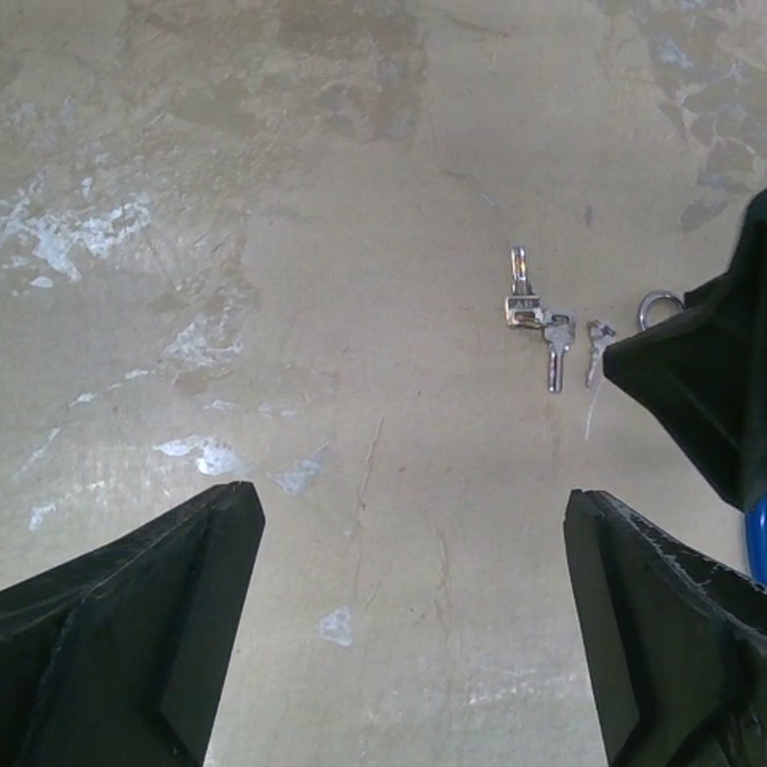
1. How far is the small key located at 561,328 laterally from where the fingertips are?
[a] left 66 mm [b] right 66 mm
b
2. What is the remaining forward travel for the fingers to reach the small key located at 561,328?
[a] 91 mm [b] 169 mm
b
